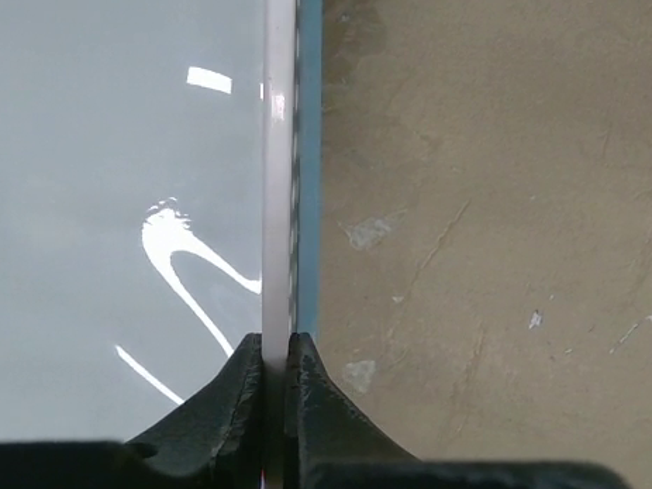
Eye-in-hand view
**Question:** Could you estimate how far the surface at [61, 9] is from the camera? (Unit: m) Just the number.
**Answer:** 0.209

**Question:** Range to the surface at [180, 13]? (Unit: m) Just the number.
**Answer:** 0.211

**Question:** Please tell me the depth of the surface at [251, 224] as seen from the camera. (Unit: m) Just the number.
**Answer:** 0.227

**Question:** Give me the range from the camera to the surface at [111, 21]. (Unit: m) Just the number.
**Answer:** 0.211

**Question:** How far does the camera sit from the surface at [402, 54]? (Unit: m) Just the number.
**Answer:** 0.226

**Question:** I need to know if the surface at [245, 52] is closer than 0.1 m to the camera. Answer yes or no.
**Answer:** no

